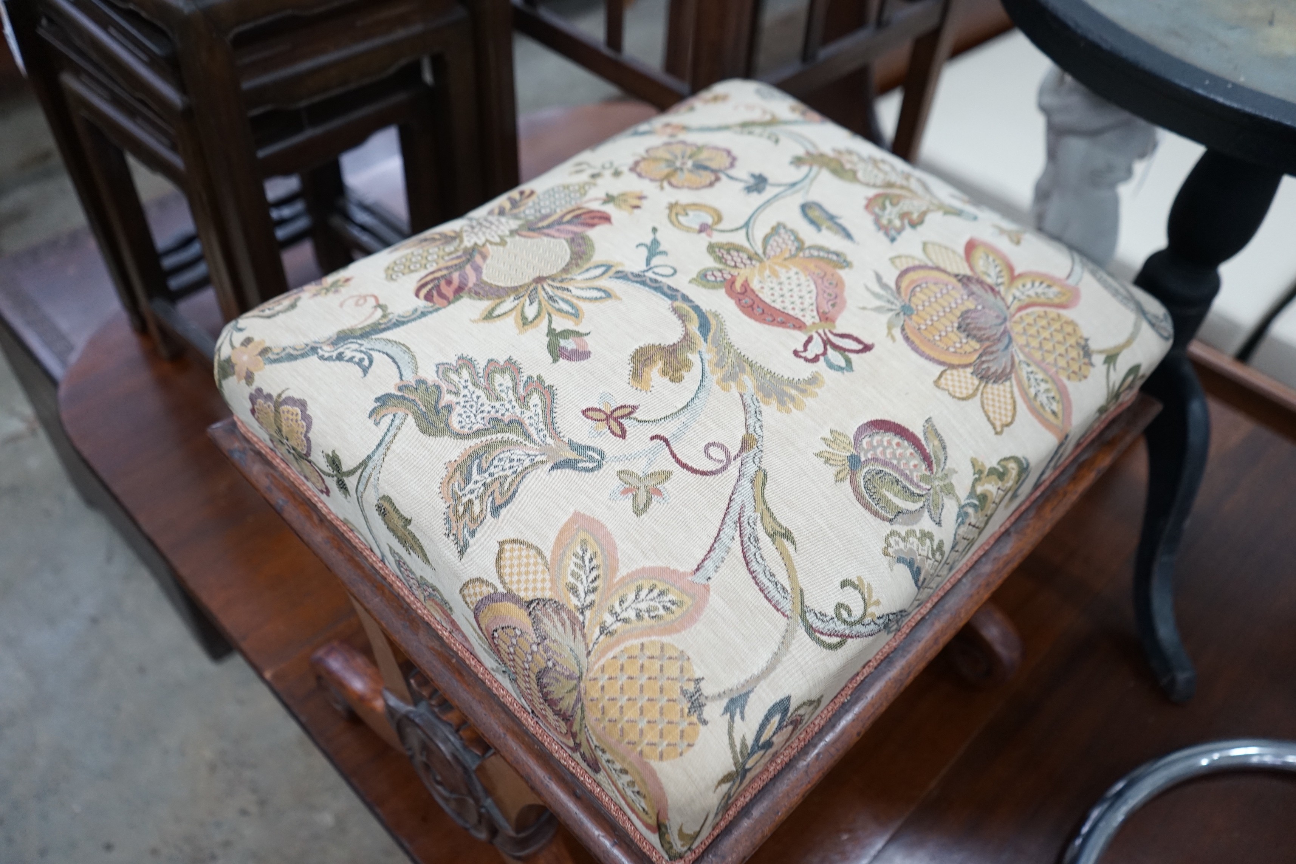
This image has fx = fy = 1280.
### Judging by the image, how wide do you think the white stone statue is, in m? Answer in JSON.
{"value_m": 0.12}

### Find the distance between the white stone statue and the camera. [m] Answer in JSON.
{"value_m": 1.44}

